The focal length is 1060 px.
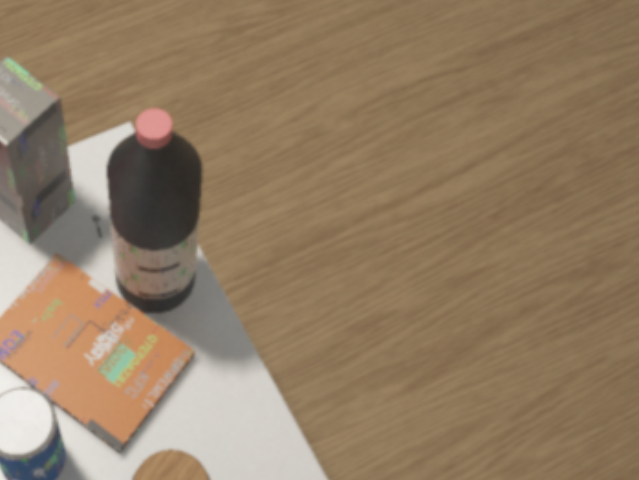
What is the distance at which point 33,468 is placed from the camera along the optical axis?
97.2 cm

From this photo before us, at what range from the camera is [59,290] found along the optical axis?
1.119m

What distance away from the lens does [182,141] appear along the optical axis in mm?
932

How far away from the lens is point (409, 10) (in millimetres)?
2162

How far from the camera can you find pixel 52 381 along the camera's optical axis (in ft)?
3.528

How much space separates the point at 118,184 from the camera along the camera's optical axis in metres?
0.930

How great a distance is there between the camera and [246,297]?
1836mm

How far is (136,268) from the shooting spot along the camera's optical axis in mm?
1045

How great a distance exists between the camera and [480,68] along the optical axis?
2117mm

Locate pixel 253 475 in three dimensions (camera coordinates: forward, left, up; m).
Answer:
(1.081, 0.067, -0.232)
